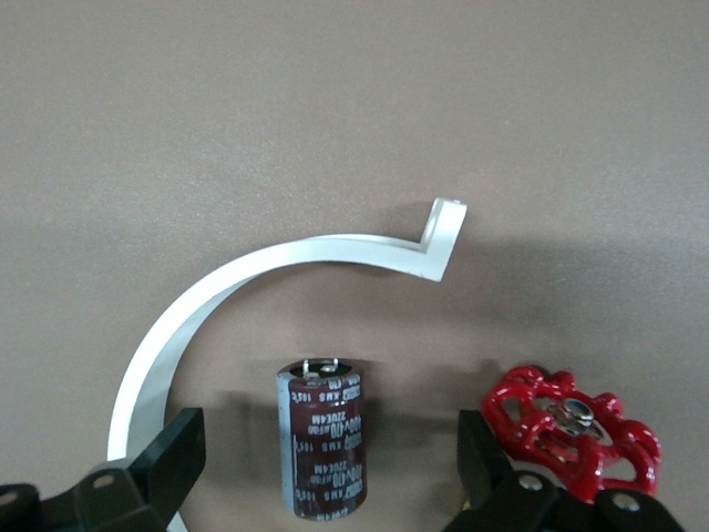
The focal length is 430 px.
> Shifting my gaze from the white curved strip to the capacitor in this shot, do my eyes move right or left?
Right.
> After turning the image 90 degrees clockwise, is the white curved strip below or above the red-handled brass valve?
Above.
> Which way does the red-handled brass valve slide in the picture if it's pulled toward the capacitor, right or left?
Left.
